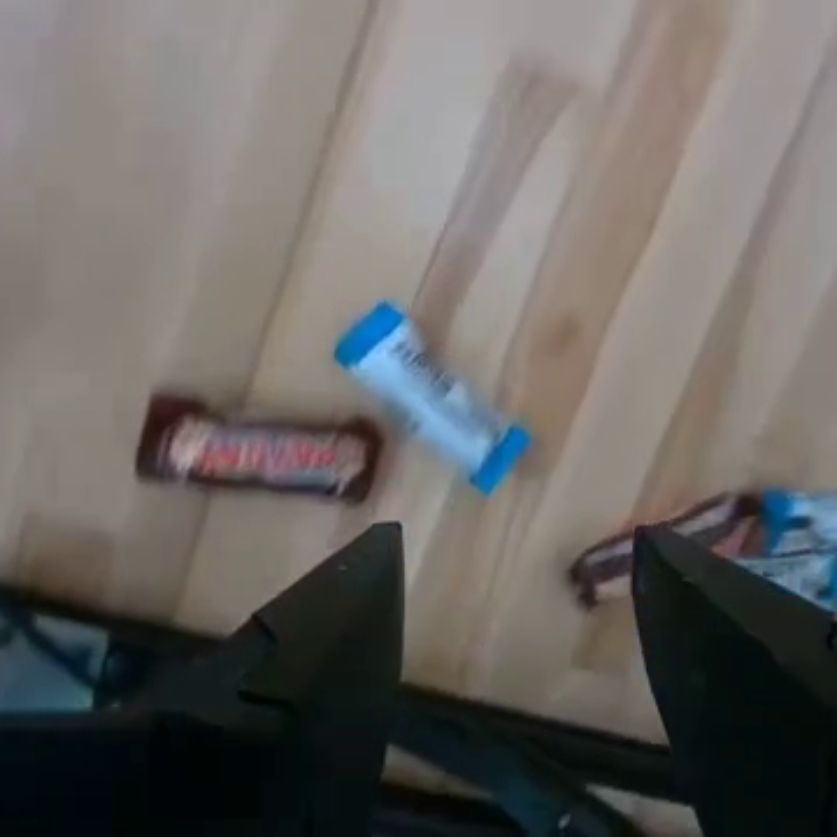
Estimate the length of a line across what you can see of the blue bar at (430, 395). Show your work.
Real span ≈ 9.1 cm
Opposite edges: (354, 324), (510, 471)
Apparent span = √((510 − 354)² + (471 − 324)²) = 214 px
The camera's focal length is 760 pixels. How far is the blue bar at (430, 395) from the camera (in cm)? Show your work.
Depth = focal length × real span ÷ apparent span = 760 × 9.1 ÷ 214 = 32.3 cm
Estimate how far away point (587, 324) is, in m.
0.334
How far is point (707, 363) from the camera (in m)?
0.348
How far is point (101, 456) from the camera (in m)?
0.315
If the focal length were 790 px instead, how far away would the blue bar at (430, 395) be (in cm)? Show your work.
Depth = focal length × real span ÷ apparent span = 790 × 9.1 ÷ 214 = 33.6 cm
